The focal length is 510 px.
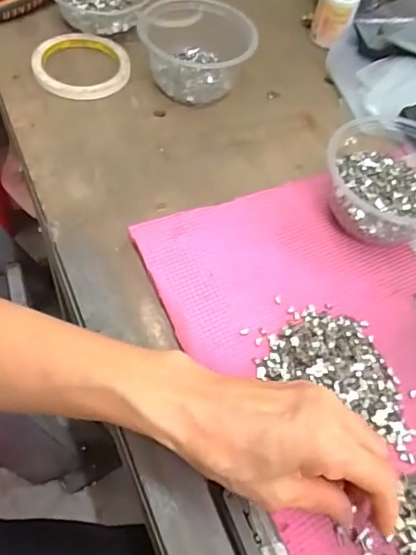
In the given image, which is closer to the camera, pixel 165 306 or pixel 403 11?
pixel 165 306

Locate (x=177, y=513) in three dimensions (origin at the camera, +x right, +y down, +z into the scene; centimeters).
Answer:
(-1.9, 14.7, 32.6)

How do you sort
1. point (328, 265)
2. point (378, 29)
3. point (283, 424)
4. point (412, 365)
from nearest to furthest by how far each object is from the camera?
point (283, 424)
point (412, 365)
point (328, 265)
point (378, 29)

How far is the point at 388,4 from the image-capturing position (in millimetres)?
616

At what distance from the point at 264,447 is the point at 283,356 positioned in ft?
0.363

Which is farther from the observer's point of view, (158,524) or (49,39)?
(49,39)

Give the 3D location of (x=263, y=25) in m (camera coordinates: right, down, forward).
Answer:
(0.072, -0.327, 0.647)

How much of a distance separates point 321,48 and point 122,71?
0.243m

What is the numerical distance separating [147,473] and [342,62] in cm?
49.0

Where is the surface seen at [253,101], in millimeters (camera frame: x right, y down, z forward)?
(49, -189, 538)

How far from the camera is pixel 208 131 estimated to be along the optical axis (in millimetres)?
498

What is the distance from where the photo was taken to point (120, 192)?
448mm

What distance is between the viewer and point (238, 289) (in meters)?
0.397

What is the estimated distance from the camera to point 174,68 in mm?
521

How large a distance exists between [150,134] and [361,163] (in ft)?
0.657

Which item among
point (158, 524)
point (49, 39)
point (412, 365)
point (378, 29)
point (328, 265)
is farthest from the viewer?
point (378, 29)

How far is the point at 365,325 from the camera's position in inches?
15.45

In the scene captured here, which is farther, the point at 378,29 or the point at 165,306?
the point at 378,29

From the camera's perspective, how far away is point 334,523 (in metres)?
0.317

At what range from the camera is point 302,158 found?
49.7 centimetres

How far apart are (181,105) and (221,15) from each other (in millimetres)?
111

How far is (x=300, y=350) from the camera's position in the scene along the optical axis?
0.367 m

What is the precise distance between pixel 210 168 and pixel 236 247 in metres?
0.095
